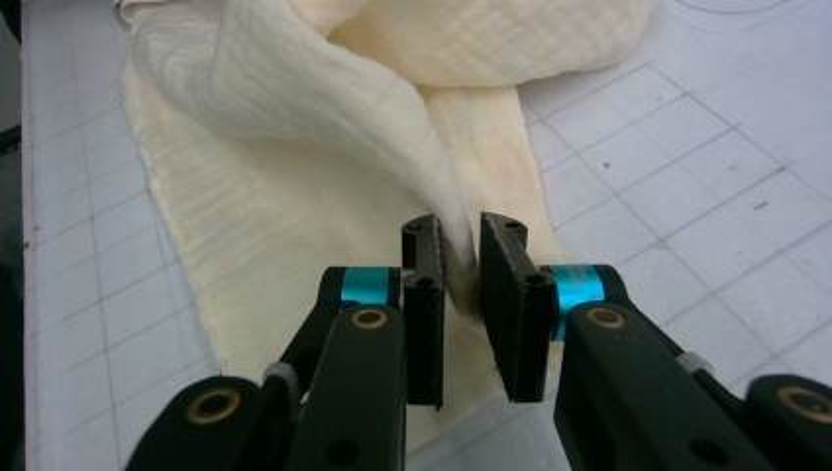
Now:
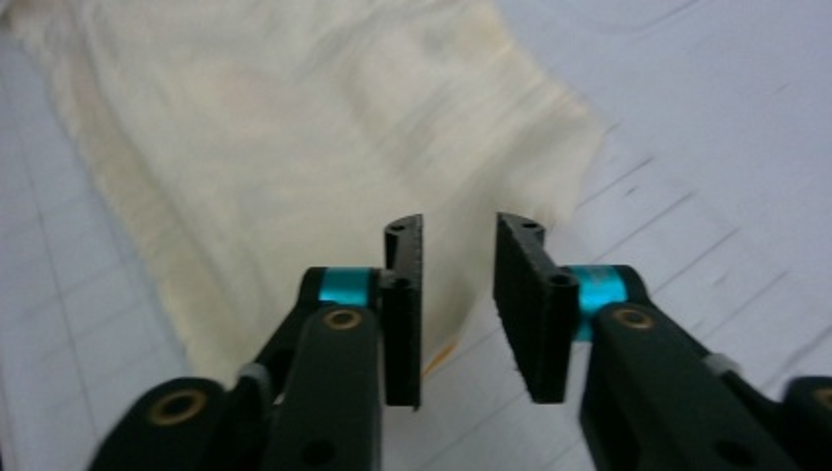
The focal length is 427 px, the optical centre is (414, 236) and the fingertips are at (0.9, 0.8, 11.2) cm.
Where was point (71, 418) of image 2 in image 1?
[97, 434]
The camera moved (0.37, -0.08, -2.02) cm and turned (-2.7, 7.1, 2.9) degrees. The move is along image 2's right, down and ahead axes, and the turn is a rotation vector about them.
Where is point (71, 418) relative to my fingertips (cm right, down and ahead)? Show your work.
Match in image 1: (97, 434)
Lens distortion: small
Without the rotation = (97, 434) rotated by (2.7, -7.1, -2.9) degrees = (26, 448)
Disparity in x = 26 - 71 = -45 px
Pixels from centre = 26 - 414 = -388 px
Depth = (focal length * move right - pixels from centre * move ahead) / disparity = (427 * 0.37 - (-388) * (-2.02)) / (-45) = (157.99 - 783.76) / (-45) = -625.77 / (-45) = 13.9 cm
Right of the camera: about -11.3 cm
Down from the camera: about 6.0 cm
Offset = (right, down, depth) - fingertips = (-11.3, 6.0, 13.9) - (0.9, 0.8, 11.2) = (-12.2, 5.2, 2.7) cm
Would closing now pinch that exact spot? no
